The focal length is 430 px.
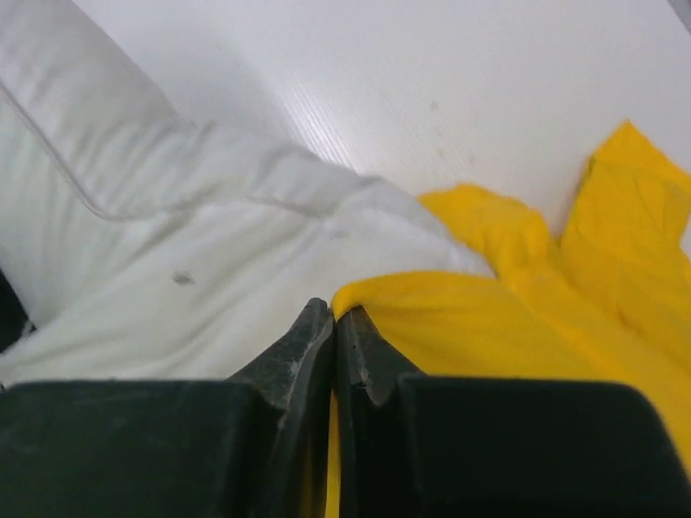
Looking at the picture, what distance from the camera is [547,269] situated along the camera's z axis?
1.151 feet

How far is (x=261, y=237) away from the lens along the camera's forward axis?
0.229 meters

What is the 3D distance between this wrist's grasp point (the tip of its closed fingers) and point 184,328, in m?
0.105

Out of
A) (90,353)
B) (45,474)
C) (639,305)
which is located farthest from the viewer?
(639,305)

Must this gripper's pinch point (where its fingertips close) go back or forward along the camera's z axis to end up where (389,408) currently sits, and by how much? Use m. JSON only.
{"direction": "back", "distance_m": 0.113}

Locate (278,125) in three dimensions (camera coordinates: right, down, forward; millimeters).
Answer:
(-65, -134, 416)

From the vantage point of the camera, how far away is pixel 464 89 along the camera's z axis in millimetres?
407

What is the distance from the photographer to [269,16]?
41.7cm

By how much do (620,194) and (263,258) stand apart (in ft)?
1.087

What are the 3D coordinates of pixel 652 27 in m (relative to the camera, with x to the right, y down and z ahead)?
(0.298, -0.226, 0.401)

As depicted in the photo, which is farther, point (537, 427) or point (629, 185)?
point (629, 185)

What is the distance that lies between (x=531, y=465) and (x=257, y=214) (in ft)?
0.702

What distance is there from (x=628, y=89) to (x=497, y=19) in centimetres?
14.3

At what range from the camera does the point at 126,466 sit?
0.029 metres

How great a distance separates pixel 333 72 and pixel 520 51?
0.602 ft

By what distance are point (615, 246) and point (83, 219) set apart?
1.298ft

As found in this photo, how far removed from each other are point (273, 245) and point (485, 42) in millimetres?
321

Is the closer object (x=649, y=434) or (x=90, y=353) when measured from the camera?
(x=649, y=434)

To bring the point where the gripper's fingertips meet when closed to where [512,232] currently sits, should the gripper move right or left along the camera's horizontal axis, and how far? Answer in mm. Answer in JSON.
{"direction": "right", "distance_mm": 139}

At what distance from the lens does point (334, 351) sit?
0.113m

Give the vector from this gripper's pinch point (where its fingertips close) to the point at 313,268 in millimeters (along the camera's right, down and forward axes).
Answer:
(-13, -15, 76)

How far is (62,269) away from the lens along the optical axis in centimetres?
23.0

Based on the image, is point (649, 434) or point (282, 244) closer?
point (649, 434)

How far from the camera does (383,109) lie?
0.412 m

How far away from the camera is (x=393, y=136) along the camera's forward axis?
412 millimetres

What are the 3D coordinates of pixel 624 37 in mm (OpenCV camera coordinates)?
(272, -217, 402)

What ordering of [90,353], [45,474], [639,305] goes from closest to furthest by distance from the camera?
[45,474] → [90,353] → [639,305]
